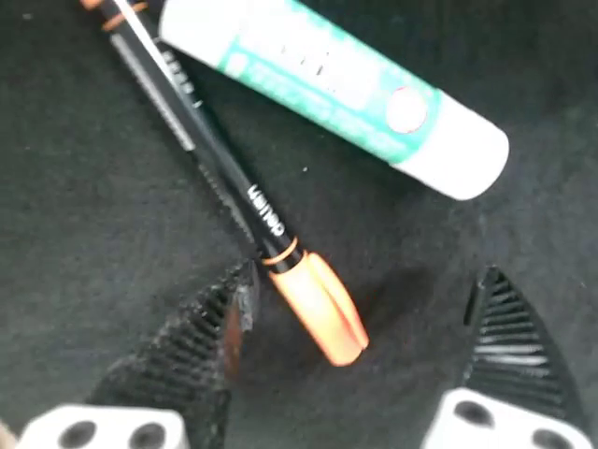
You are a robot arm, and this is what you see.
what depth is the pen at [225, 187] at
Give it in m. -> Close to 0.116 m.
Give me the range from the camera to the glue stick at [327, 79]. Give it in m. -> The camera is 0.100 m from the glue stick at [327, 79].
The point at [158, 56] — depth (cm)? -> The point at [158, 56] sits about 10.2 cm away.
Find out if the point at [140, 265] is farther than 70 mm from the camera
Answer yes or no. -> Yes
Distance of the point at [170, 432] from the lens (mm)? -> I'd say 73 mm.
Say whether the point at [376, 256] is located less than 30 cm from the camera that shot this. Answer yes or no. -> Yes
